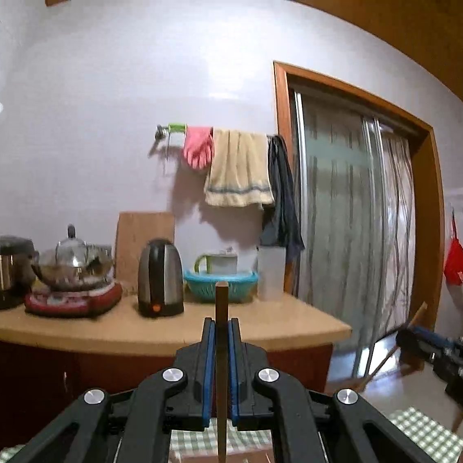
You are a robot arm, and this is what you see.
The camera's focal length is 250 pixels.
how wide would u say the kettle at pixel (x=159, y=270) is
[mm] Roughly is fine.

The kettle at pixel (x=159, y=270): about 138mm.

Quick question, how long is the kettle at pixel (x=159, y=270), in mm? Roughly is fine.

About 231mm, I think.

What is the depth value of the kettle at pixel (x=159, y=270), in mm? Roughly is fine.

710mm, roughly.

